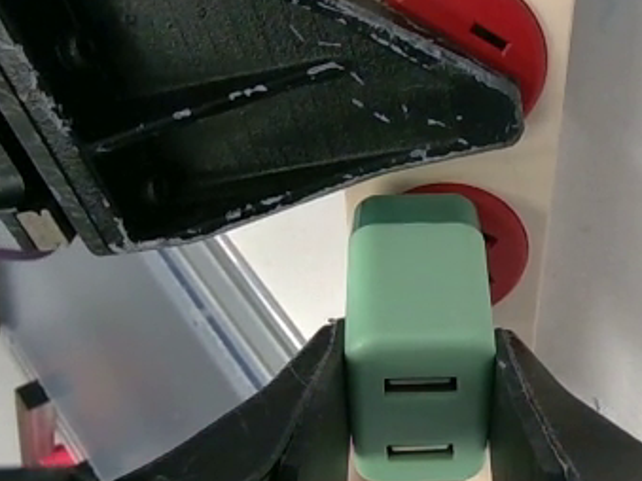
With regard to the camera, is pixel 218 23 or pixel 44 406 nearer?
pixel 218 23

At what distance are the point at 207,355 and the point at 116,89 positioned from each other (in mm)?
331

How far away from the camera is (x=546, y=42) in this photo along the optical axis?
0.138 metres

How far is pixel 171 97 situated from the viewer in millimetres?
144

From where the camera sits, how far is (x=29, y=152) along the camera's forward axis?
0.143 m

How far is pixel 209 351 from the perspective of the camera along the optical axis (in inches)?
17.98

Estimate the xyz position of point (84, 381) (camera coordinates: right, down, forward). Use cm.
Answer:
(-21.4, 13.0, 71.6)

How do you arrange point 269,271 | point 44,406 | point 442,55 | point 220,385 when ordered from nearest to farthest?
point 442,55
point 269,271
point 220,385
point 44,406

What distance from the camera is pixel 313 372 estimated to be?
11.4 centimetres

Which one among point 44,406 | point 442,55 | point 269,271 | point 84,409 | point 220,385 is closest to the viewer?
point 442,55

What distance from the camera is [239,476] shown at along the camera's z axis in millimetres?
78

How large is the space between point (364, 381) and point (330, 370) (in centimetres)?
1.3

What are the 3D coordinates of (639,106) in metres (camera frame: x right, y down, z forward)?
(0.082, -0.035, 0.184)

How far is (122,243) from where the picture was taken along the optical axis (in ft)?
0.501

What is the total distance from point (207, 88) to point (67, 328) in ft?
1.953

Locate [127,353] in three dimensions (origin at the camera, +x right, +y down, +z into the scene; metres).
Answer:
(-0.144, 0.086, 0.588)

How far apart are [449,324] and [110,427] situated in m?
0.651

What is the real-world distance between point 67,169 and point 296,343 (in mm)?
239

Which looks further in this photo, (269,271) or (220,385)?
(220,385)

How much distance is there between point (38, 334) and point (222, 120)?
693 mm

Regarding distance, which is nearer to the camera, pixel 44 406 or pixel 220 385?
pixel 220 385

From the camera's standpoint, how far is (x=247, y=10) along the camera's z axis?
0.437ft

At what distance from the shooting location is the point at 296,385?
4.27 inches
